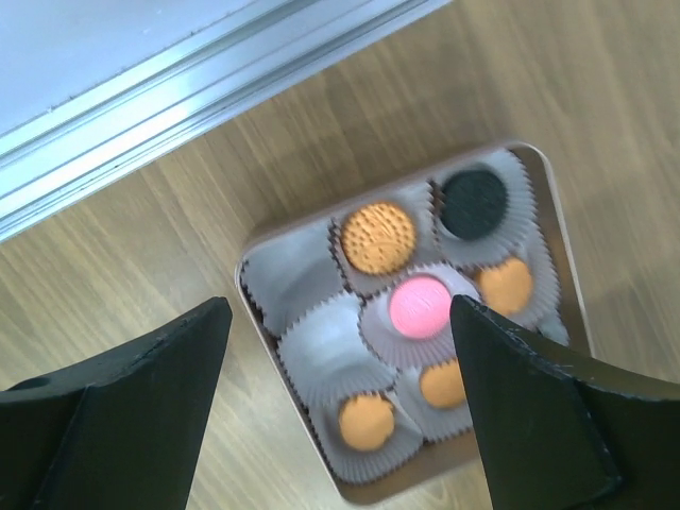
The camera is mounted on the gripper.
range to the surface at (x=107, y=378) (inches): 3.1
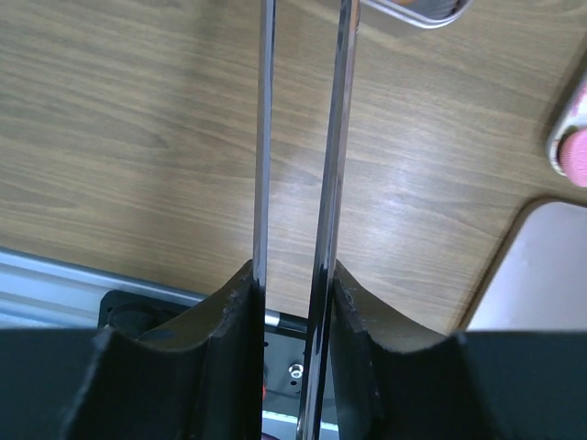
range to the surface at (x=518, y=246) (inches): 12.2
